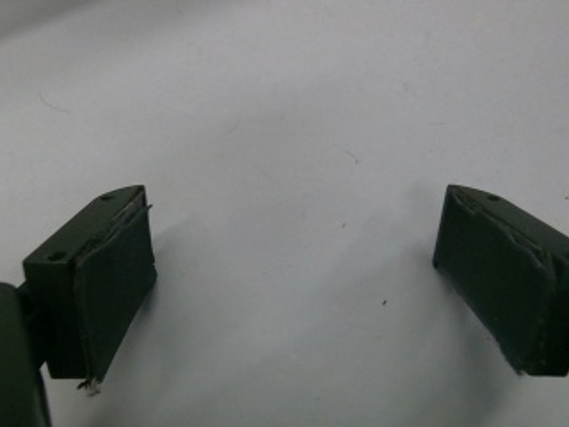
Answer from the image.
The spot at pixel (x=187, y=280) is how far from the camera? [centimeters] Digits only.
10.3
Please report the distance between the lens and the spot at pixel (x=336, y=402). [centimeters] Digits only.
9.1
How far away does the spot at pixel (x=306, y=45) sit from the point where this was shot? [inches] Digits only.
5.7
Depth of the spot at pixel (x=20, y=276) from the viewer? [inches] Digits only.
4.0
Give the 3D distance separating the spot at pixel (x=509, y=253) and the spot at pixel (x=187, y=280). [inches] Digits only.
3.0
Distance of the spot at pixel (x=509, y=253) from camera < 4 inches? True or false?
True
